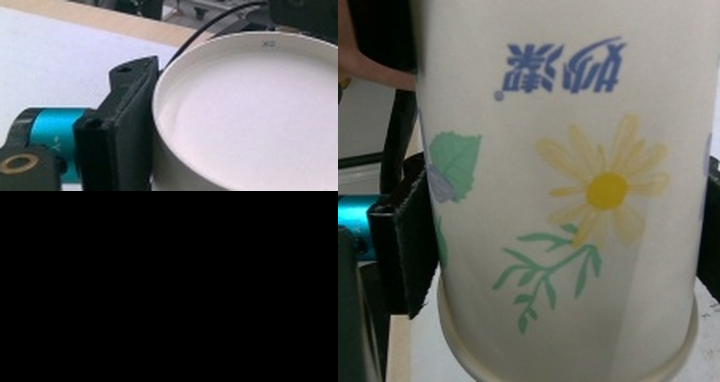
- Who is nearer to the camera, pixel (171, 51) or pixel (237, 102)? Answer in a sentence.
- Pixel (237, 102) is in front.
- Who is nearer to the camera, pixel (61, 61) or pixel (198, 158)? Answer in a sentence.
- Pixel (198, 158) is in front.
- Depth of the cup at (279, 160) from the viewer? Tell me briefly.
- 2.9in.
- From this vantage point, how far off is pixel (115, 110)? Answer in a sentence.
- I'd say 3.1in.
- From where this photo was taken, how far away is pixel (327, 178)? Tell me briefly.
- Looks like 2.8in.
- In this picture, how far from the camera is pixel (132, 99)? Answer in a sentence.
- I'd estimate 3.3in.
